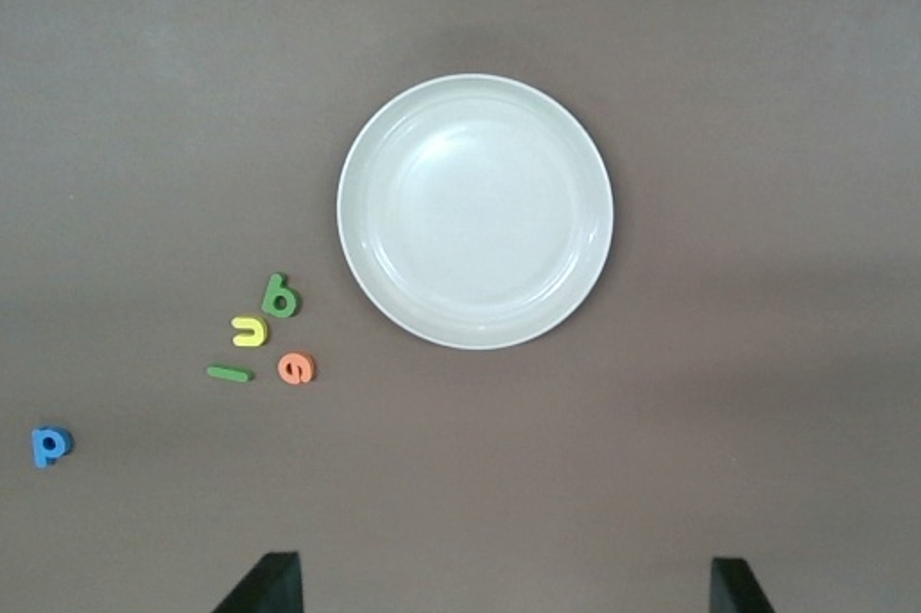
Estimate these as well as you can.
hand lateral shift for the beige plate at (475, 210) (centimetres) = 5 left
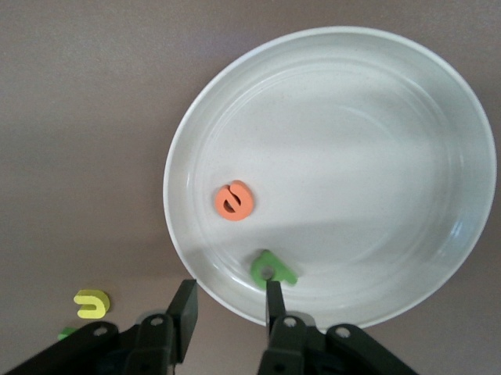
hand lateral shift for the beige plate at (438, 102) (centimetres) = 12 right
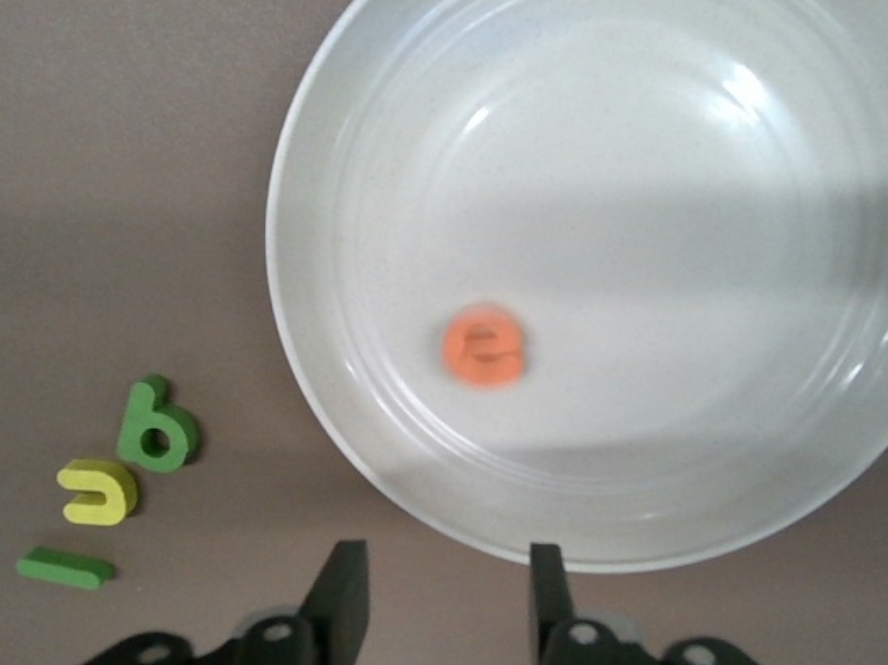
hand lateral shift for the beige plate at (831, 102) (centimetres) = 11 right
